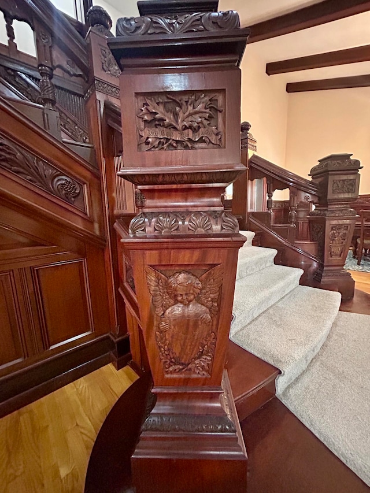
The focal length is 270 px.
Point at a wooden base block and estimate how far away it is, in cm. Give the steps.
Pixel: (189, 467)
Opposite edges: (131, 464), (247, 466)
Apparent span = sqrt((247 - 131)**2 + (466 - 464)**2) = 116 px
Actual span ~ 43.2 cm
Distance = focal length * actual span / apparent span = 270 * 43.2 / 116 = 100.6 cm
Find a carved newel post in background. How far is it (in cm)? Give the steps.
Pixel: (335, 218)
Opposite edges: (336, 154), (343, 297)
Apparent span = sqrt((343 - 336)**2 + (297 - 154)**2) = 143 px
Actual span ~ 123.8 cm
Distance = focal length * actual span / apparent span = 270 * 123.8 / 143 = 233.7 cm
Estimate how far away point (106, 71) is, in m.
1.595
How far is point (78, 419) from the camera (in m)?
1.458
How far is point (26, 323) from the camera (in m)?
1.527
